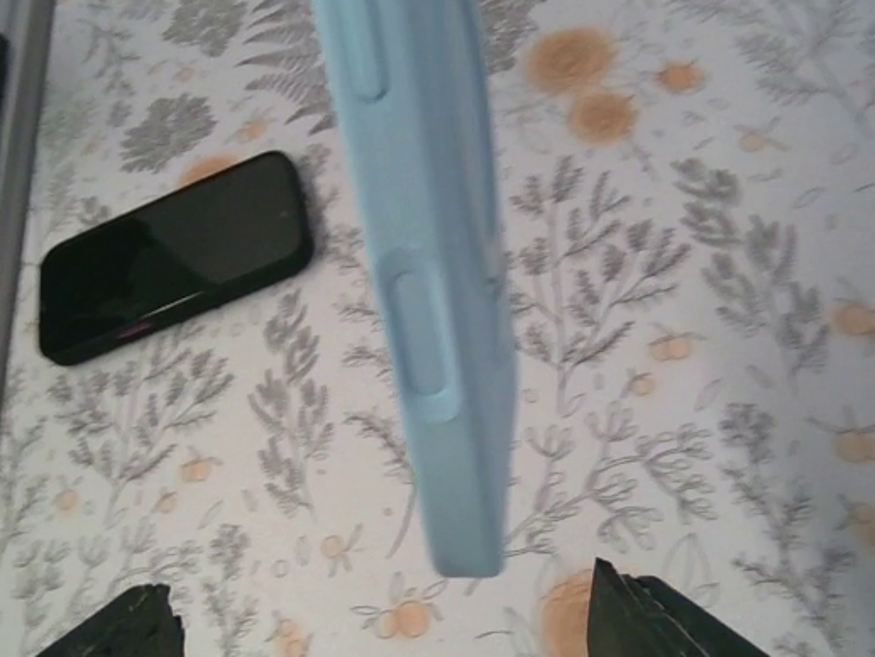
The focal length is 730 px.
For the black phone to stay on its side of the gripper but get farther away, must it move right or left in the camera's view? left
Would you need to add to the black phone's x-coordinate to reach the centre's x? yes
